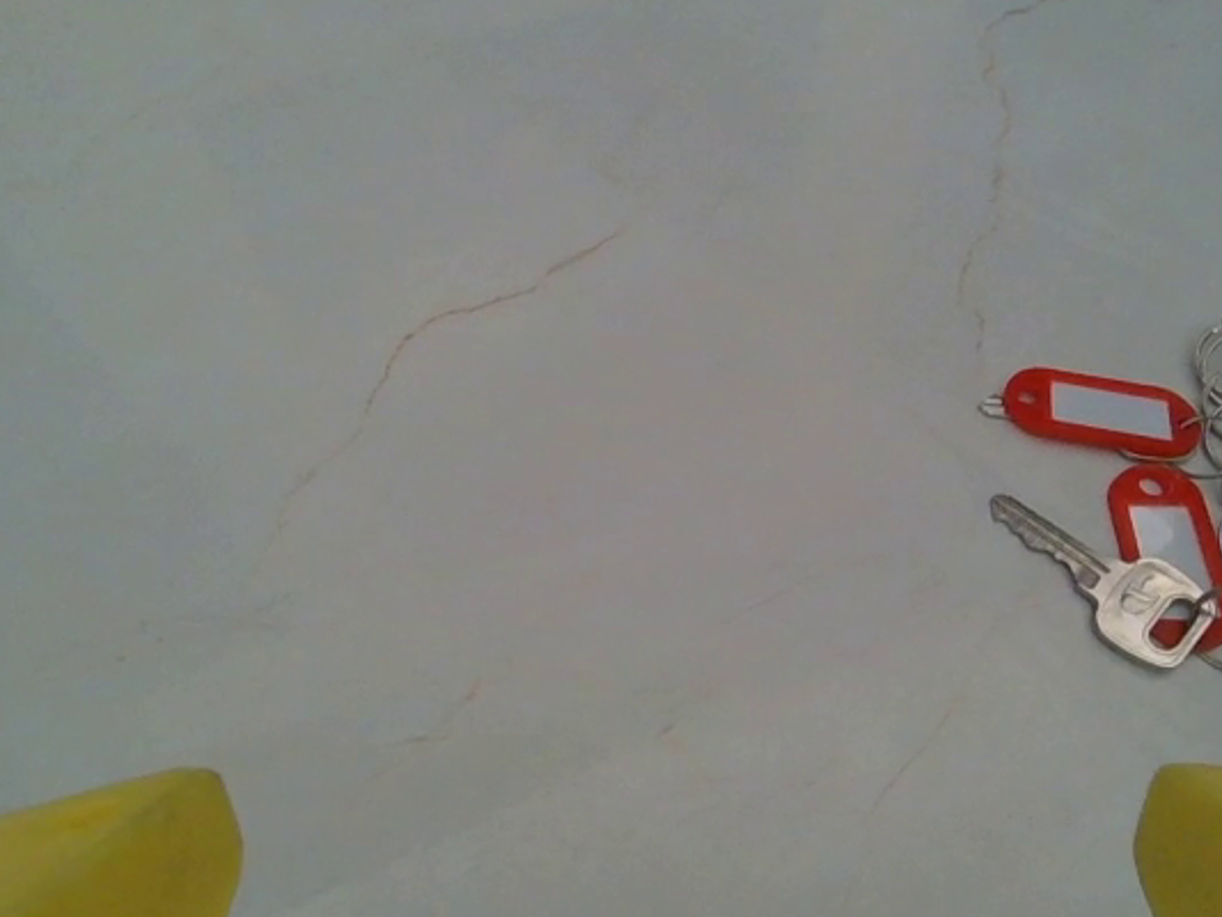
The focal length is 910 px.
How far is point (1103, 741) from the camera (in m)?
0.18
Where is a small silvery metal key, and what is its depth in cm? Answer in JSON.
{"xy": [1131, 594], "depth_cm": 20.1}
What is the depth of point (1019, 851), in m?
0.17
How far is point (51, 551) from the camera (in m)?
0.21
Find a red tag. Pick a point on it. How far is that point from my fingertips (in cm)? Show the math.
Where the fingertips would meet: pixel (685, 813), depth ~ 9.4 cm
Red tag: pixel (1099, 411), depth ~ 22.7 cm
Ahead = object depth - fingertip depth = 22.7 - 9.4 = 13.3 cm
Right of the fingertips ~ 10.7 cm
Down from the fingertips ~ -5.2 cm
Straight-line distance = sqrt(ahead**2 + right**2 + down**2) = sqrt(13.3**2 + 10.7**2 + (-5.2)**2) = 17.8 cm
